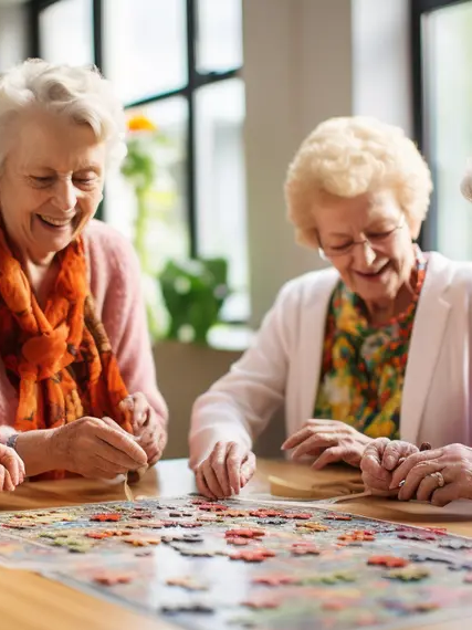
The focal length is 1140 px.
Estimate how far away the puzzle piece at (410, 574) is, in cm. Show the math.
Endpoints: (385, 575), (429, 575)
Physical span ~ 5.8 cm
Span in the image = 429 - 385 = 44 px
Distance = focal length * physical span / span in the image = 1140 * 5.8 / 44 = 150.3 cm
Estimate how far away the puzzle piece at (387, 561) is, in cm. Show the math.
Endpoints: (367, 558), (408, 564)
Physical span ~ 5.7 cm
Span in the image = sqrt((408 - 367)**2 + (564 - 558)**2) = 41 px
Distance = focal length * physical span / span in the image = 1140 * 5.7 / 41 = 158.5 cm
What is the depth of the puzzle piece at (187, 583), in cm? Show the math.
Endpoints: (165, 581), (208, 588)
Physical span ~ 5.7 cm
Span in the image = sqrt((208 - 165)**2 + (588 - 581)**2) = 44 px
Distance = focal length * physical span / span in the image = 1140 * 5.7 / 44 = 147.7 cm
